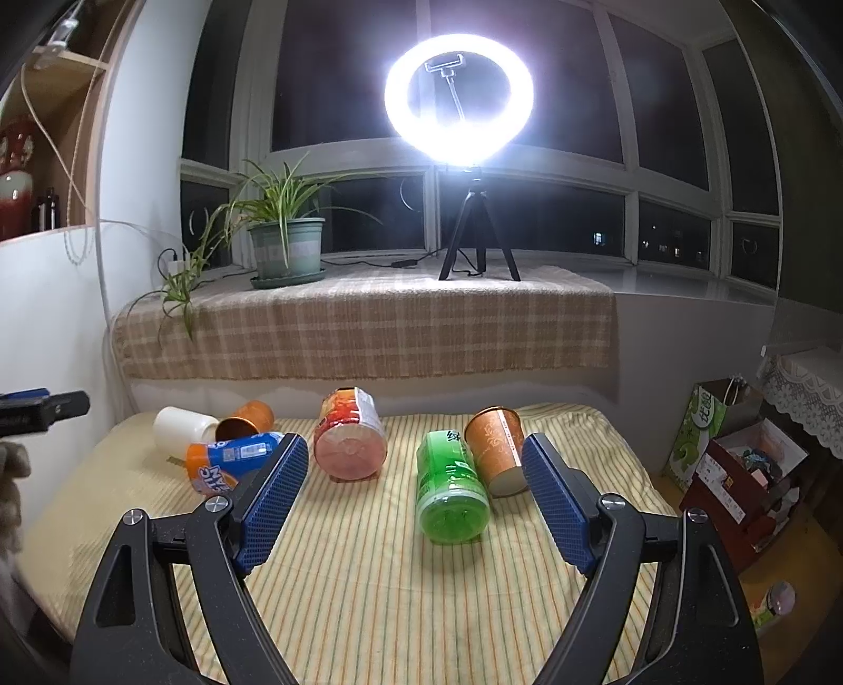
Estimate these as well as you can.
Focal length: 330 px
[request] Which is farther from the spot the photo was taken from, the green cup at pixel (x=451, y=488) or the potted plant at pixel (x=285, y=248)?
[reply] the potted plant
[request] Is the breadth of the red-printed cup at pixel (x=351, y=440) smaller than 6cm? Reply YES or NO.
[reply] NO
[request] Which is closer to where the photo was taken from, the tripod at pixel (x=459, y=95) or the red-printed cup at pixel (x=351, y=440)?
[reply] the red-printed cup
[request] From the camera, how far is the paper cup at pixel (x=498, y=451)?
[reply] 31.1cm
